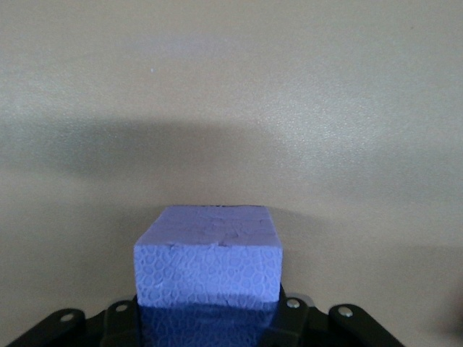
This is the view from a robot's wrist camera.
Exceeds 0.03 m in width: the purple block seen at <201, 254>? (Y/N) Y
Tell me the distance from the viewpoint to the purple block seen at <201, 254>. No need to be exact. 0.11 m
